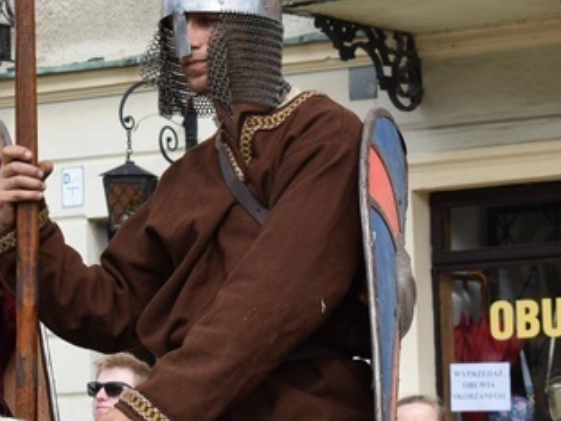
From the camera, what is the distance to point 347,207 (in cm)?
501

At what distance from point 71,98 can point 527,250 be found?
2.70 m

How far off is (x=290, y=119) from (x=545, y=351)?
784 centimetres

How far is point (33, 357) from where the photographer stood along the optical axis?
215 inches

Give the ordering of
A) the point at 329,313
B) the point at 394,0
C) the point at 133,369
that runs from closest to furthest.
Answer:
the point at 329,313, the point at 133,369, the point at 394,0

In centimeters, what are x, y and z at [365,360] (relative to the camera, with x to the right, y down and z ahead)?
(17, 30, 518)

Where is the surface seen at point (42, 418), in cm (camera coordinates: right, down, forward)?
(-59, 52, 636)

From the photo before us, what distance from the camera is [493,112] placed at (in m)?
12.6

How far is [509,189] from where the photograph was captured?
42.3 feet

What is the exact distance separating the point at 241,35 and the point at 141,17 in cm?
842

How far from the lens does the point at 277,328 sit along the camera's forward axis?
4.85 metres

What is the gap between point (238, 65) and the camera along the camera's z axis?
5.26 meters

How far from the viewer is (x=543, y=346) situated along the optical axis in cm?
1287

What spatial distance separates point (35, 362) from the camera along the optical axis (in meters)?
5.48

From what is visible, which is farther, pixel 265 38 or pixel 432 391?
pixel 432 391

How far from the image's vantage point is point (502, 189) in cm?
1290

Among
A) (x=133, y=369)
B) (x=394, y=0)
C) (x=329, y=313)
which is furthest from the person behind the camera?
(x=394, y=0)

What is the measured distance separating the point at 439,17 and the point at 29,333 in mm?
7262

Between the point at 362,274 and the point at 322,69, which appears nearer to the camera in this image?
the point at 362,274

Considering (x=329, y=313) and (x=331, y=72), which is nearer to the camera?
(x=329, y=313)

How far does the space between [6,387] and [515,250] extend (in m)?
6.66

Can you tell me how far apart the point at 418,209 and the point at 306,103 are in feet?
25.5

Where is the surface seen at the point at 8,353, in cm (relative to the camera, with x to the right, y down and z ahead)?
(-71, 37, 665)
